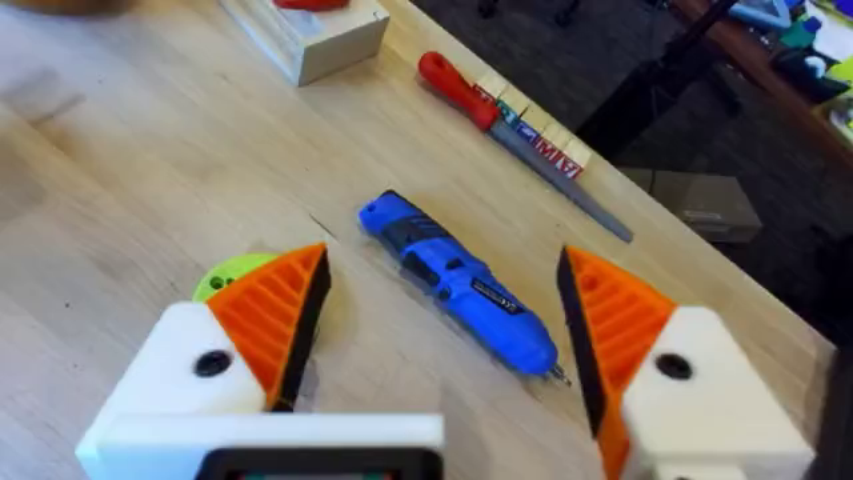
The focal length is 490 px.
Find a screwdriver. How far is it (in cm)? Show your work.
Position in the image: (457, 278)
Endpoints: (371, 201), (562, 377)
Size in pixels = √((562 - 371)² + (377 - 201)²) = 260 px
Actual size ≈ 22.9 cm
Depth = focal length × actual size / size in pixels = 490 × 22.9 / 260 = 43.2 cm
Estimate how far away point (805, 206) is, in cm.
246.4
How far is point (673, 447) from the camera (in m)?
0.09
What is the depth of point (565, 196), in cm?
54.5
